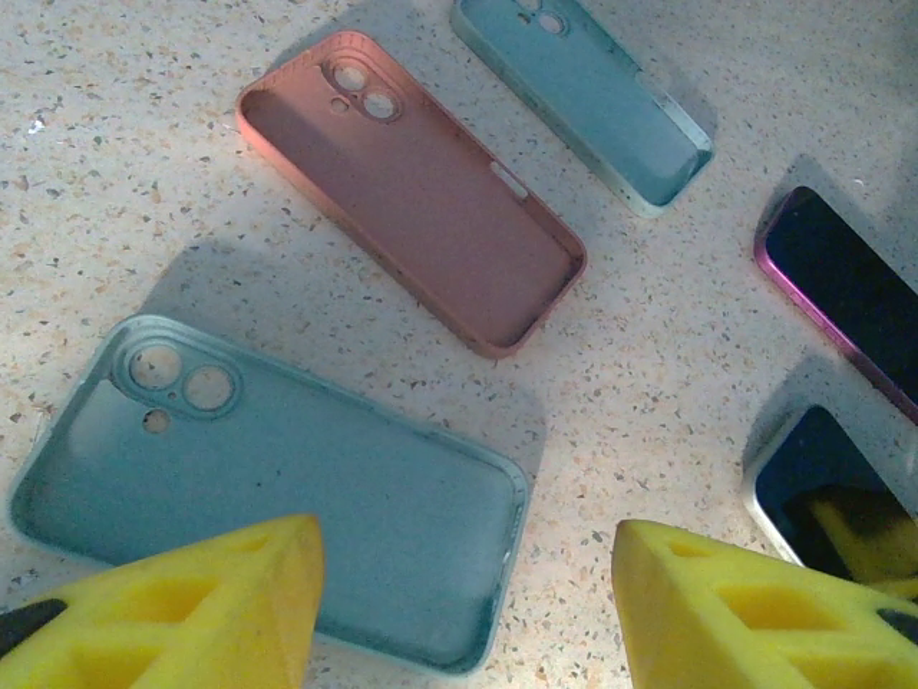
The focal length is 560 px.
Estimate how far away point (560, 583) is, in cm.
20.3
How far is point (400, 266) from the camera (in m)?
0.22
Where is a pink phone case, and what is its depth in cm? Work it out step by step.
Pixel: (342, 121)
Opposite edges: (284, 65), (545, 315)
Span in the image = √((545 − 284)² + (315 − 65)²) = 361 px
True span ≈ 15.1 cm
Depth = focal length × true span ÷ span in the image = 560 × 15.1 ÷ 361 = 23.4 cm
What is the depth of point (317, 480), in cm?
18.7
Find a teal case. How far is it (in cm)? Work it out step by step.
Pixel: (148, 467)
Opposite edges: (58, 416), (511, 562)
Span in the image = √((511 − 58)² + (562 − 416)²) = 476 px
True span ≈ 15.3 cm
Depth = focal length × true span ÷ span in the image = 560 × 15.3 ÷ 476 = 18.0 cm
